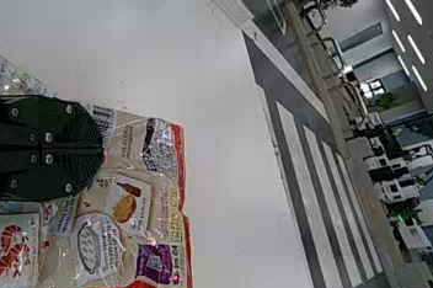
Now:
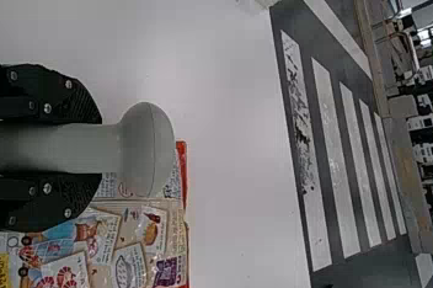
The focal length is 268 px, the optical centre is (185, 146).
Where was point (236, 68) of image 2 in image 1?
[217, 68]
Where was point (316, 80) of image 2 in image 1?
[282, 122]
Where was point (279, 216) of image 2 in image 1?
[274, 219]
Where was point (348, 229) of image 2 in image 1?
[329, 268]
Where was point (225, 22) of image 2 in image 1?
[204, 26]
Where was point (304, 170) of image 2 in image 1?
hidden
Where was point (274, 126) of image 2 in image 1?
[258, 129]
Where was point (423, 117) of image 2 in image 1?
[378, 157]
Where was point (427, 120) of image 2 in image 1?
[382, 160]
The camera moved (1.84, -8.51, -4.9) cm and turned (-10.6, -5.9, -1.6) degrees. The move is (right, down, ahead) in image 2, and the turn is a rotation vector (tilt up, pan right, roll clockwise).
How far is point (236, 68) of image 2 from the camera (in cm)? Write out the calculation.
In image 1: (217, 68)
Lens distortion: small
Without the rotation = (217, 68) rotated by (10.6, 5.9, 1.6) degrees = (252, 10)
Parallax in y = 10 − 68 = -58 px
Pixels from centre = 10 − 146 = -136 px
Depth = (focal length × move down − pixels from centre × move ahead) ÷ parallax = (268 × (-8.51) − (-136) × (-4.9)) ÷ (-58) = (-2280.68 − 666.4) ÷ (-58) = -2947.08 ÷ (-58) = 50.8 cm
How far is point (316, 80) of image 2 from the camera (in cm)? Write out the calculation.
In image 1: (282, 122)
Lens distortion: small
Without the rotation = (282, 122) rotated by (10.6, 5.9, 1.6) degrees = (320, 72)
Parallax in y = 72 − 80 = -8 px, too small to triangulate
Estimated depth ≈ 310.5 cm
